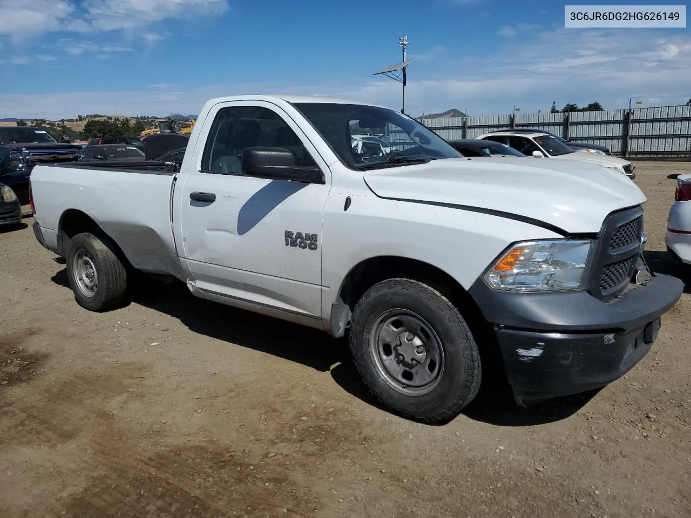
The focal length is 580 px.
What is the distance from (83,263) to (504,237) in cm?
459

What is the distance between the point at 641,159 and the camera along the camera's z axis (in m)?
25.9

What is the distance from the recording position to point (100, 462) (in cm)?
330

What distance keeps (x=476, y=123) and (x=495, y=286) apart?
93.1ft

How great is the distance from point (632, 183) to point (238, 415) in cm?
307

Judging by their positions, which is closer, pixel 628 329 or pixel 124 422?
pixel 628 329

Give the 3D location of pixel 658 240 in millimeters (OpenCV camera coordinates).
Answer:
(4436, -256, 8211)

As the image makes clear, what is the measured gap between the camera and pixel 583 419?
3.60 m

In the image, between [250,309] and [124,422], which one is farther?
[250,309]

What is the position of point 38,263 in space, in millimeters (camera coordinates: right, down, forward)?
(-4501, 67, 8492)

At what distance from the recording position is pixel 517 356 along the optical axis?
3.08m

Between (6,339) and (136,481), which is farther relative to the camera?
(6,339)

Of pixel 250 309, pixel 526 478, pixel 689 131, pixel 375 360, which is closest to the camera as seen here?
pixel 526 478

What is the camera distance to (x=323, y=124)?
4062 mm

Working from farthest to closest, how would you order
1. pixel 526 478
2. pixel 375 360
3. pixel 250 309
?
1. pixel 250 309
2. pixel 375 360
3. pixel 526 478

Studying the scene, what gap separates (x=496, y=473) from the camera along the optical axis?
3.09 m

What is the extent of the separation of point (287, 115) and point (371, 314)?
5.13 feet

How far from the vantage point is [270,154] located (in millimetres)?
3693

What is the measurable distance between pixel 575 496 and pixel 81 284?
5.11m

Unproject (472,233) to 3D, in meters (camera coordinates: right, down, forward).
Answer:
(0.68, -0.14, 3.13)

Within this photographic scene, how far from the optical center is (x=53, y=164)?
20.4 feet

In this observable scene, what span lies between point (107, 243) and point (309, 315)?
110 inches

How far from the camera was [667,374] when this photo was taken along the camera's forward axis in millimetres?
4133
